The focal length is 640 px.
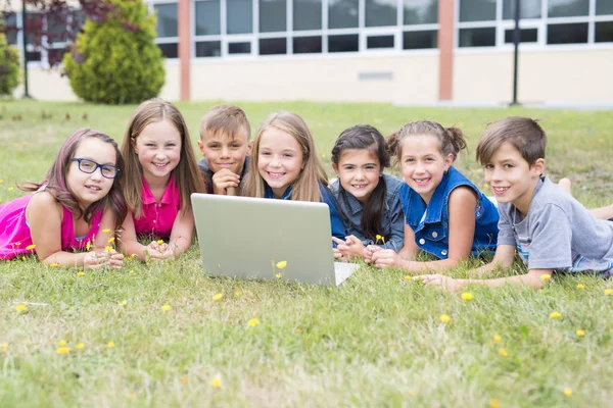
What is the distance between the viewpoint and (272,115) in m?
3.78

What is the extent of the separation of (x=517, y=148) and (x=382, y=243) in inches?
47.4

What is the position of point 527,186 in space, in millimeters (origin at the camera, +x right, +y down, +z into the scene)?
(1023, -83, 2947)

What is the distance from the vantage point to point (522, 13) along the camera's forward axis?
51.9 ft

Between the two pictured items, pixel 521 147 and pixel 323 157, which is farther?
pixel 323 157

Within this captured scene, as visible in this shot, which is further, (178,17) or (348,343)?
(178,17)

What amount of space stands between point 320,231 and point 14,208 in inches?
80.5

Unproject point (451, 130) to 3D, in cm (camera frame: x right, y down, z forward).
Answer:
(80, -41, 354)

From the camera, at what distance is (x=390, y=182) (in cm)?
385

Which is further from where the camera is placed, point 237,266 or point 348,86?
point 348,86

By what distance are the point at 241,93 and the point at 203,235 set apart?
15894mm

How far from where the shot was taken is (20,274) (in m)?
3.26

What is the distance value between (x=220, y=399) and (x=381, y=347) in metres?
0.64

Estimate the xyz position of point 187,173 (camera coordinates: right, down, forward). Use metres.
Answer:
(-0.73, -0.19, 3.91)

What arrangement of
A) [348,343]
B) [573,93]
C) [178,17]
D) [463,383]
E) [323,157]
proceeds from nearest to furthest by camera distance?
[463,383]
[348,343]
[323,157]
[573,93]
[178,17]

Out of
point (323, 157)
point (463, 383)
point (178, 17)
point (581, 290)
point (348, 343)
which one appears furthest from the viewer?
point (178, 17)

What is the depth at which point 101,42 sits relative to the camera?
14.7m

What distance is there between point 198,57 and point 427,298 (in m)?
17.5

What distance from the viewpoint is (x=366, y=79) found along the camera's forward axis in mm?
17344

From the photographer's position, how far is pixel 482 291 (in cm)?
279

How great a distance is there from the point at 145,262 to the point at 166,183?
595 millimetres

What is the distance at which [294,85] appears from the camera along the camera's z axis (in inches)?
711

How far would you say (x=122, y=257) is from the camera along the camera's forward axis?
11.0ft
